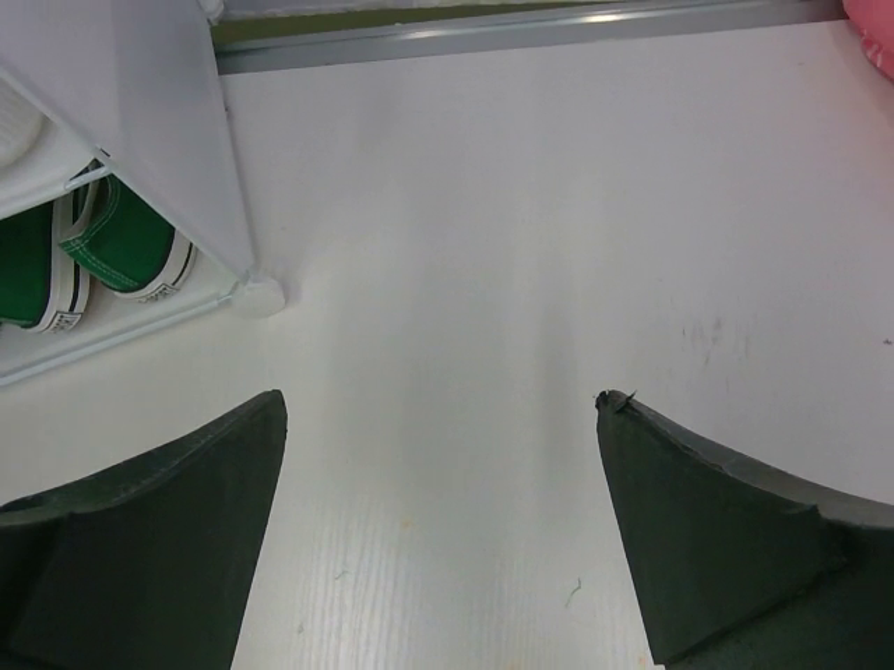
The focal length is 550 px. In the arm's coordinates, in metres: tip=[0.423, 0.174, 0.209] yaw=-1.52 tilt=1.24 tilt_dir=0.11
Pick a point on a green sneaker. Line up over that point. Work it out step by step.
Green sneaker: pixel (122, 243)
Going straight down, the gripper lands at: (497, 472)
Error right in the picture ≈ -0.228 m
Error up in the picture ≈ 0.140 m
Picture right, in the arm's axes = (cos(yaw), sin(yaw)) = (cos(-1.52), sin(-1.52)) = (0.051, -0.999)
Picture up, in the arm's axes = (-sin(yaw), cos(yaw)) = (0.999, 0.051)
Move = error right × picture right + error up × picture up = -0.228 × (0.051, -0.999) + 0.140 × (0.999, 0.051) = (0.128, 0.235) m
Goal = tip + move = (0.423, 0.174) + (0.128, 0.235) = (0.551, 0.409) m
Length of the move = √(0.128² + 0.235²) = 0.268 m
Lined up already (within 0.02 m)? 0.268 ≥ 0.02, so no
